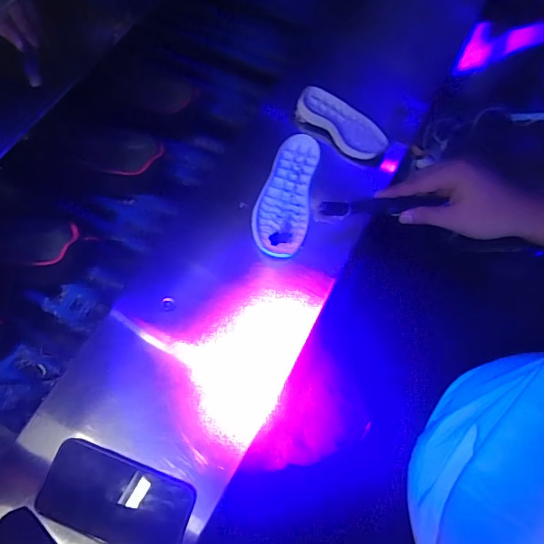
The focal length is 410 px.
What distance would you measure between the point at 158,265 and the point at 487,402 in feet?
1.532

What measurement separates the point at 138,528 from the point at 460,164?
51.7 cm

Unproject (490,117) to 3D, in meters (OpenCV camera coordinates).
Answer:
(0.276, -0.198, 0.540)

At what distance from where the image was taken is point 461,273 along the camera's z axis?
100.3cm

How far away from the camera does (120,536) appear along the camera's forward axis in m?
0.437

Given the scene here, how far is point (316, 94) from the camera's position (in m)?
0.673

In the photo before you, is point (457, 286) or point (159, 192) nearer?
point (159, 192)

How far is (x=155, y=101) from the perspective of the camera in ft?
2.134

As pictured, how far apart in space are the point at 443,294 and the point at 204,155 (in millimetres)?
693

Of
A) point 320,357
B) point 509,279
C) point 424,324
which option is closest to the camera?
point 509,279

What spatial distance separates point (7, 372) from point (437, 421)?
1.796 feet

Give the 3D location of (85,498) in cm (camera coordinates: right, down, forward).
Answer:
(-20.3, 24.6, 44.2)

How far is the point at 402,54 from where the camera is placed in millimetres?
1276

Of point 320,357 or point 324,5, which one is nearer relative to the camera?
point 324,5

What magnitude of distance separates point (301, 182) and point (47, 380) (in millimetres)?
450

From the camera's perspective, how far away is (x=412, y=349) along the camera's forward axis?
3.620ft

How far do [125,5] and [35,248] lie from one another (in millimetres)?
575

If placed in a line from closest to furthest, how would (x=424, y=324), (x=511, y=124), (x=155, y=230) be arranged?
(x=511, y=124) < (x=155, y=230) < (x=424, y=324)

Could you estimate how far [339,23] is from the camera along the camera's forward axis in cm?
108.2

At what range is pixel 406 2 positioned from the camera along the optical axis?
1.111m

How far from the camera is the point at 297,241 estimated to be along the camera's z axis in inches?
22.69

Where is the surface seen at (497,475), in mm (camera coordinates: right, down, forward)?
(183, 166, 359)

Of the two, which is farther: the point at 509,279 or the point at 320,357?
the point at 320,357
